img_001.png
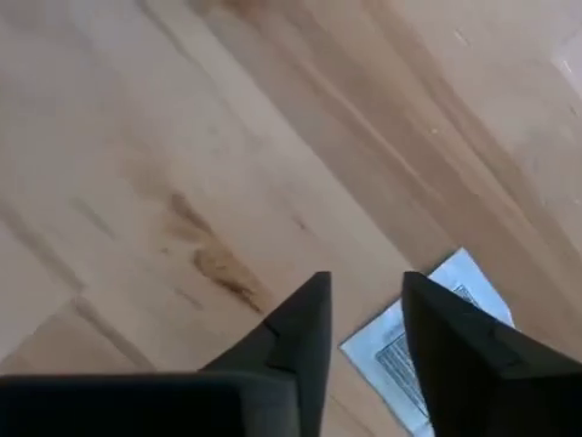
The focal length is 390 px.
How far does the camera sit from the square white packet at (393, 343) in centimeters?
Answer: 15.4 centimeters
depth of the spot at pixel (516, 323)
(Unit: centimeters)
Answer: 15.2 centimeters
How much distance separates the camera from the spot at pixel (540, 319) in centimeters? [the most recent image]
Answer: 15.1 centimeters
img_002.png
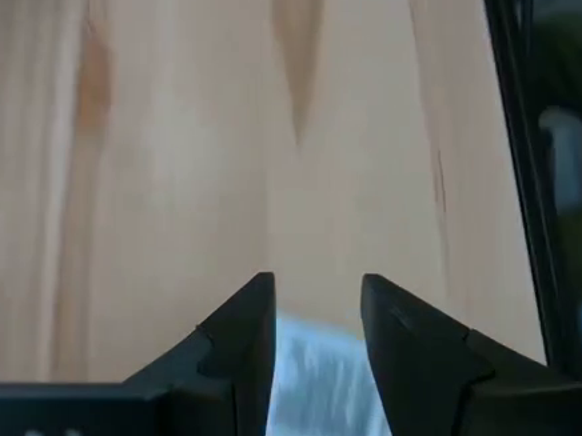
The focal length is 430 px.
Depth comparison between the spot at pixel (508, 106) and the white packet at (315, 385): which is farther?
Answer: The spot at pixel (508, 106)
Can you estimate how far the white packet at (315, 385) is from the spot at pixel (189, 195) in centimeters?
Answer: 9.5 centimeters
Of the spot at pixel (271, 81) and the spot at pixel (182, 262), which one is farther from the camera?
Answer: The spot at pixel (271, 81)
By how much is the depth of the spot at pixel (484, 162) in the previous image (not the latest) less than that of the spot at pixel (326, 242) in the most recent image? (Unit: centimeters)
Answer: 4.5 centimeters
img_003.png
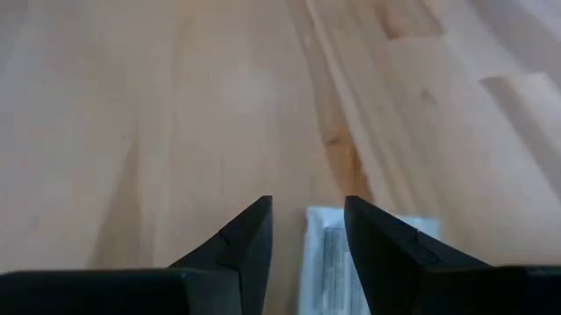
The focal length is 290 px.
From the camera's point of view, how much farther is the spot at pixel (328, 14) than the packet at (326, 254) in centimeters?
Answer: 7.1 centimeters
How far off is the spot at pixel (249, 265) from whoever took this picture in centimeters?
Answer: 6.6 centimeters
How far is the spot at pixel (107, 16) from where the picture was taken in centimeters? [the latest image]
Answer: 16.7 centimeters
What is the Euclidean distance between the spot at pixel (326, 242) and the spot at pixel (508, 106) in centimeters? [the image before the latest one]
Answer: 13.2 centimeters
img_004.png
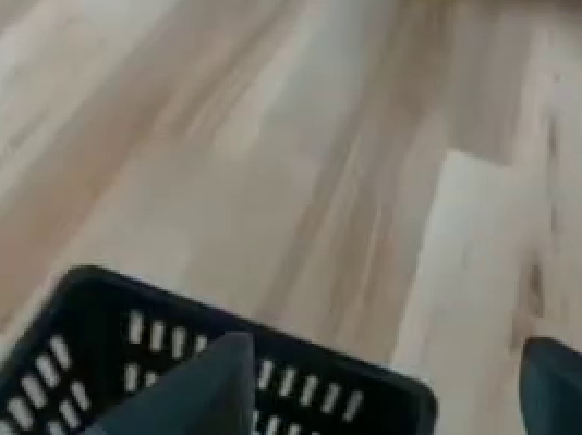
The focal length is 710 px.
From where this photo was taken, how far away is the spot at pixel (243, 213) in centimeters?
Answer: 29.8 centimeters
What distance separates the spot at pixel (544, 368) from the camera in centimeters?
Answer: 9.1 centimeters
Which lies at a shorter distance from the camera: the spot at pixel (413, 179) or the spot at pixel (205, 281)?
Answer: The spot at pixel (205, 281)
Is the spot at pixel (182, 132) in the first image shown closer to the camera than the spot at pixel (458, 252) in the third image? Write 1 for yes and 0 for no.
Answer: 0
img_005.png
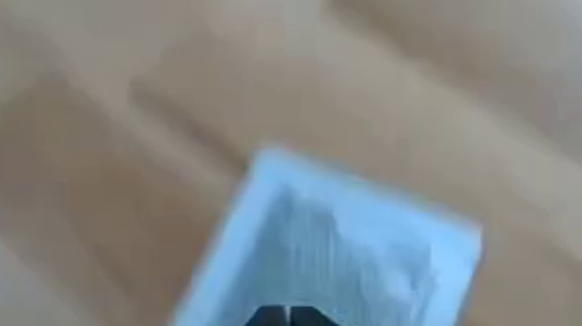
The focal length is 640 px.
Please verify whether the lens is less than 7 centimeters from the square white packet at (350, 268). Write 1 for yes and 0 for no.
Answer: 0
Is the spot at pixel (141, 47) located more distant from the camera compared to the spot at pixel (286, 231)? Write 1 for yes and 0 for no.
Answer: 1
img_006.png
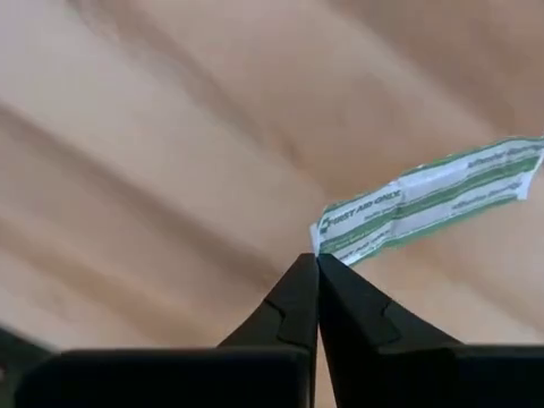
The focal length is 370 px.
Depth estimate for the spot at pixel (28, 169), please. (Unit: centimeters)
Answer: 15.8 centimeters
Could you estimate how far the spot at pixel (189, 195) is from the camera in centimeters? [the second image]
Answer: 18.5 centimeters
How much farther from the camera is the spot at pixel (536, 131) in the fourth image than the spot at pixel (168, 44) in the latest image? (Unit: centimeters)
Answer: 22.9 centimeters
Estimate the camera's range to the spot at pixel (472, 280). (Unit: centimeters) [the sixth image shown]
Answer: 16.6 centimeters
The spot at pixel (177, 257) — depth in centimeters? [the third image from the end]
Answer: 27.9 centimeters
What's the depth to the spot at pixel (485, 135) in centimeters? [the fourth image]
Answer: 35.6 centimeters
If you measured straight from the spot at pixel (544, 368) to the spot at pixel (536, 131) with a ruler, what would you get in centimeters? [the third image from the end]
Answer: 29.7 centimeters
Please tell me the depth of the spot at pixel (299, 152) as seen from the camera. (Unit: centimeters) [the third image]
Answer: 13.2 centimeters
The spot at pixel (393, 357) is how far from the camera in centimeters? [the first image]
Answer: 15.4 centimeters
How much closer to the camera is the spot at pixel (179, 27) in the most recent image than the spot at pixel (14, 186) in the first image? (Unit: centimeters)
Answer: 2.1 centimeters
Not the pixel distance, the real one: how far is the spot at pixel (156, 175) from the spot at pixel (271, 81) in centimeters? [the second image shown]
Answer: 7.1 centimeters
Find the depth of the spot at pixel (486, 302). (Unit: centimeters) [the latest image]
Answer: 17.0 centimeters
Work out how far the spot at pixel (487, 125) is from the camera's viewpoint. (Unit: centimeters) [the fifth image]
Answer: 15.7 centimeters
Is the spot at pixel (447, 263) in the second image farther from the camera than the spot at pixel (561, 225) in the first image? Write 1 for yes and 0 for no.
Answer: 1
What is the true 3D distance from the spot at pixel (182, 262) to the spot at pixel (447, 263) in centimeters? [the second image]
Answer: 12.1 centimeters
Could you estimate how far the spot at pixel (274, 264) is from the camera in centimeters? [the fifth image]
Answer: 13.8 centimeters
